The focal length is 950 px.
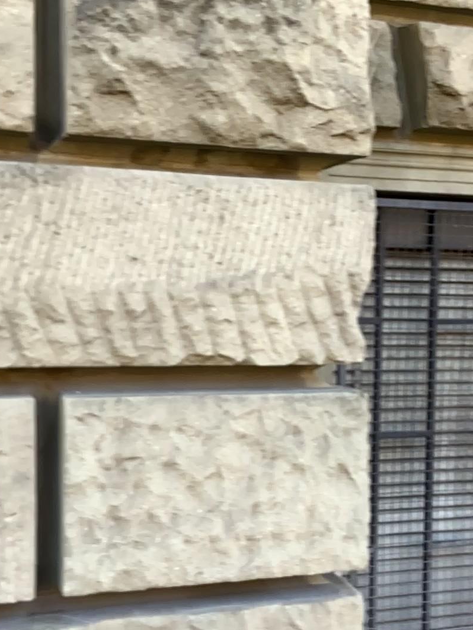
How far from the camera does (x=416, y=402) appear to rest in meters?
3.12

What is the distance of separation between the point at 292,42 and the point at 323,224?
16.7 inches

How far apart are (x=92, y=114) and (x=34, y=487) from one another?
82 centimetres

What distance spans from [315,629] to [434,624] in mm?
1038

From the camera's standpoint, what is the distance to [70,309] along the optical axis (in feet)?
6.78

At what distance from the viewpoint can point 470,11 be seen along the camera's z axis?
9.32 ft

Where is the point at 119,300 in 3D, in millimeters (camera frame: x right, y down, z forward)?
(-259, -32, 2106)

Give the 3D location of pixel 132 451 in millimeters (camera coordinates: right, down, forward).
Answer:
(-232, 305, 2110)

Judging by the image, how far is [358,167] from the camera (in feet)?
8.29

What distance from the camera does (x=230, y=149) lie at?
2.22 metres

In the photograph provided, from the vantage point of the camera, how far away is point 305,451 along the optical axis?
7.37 ft

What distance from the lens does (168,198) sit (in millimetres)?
2143

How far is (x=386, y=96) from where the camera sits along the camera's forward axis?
2.77m

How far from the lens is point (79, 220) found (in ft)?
6.81

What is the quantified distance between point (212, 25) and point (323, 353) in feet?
2.60

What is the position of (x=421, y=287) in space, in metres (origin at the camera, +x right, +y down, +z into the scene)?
(0.60, -0.09, 3.11)
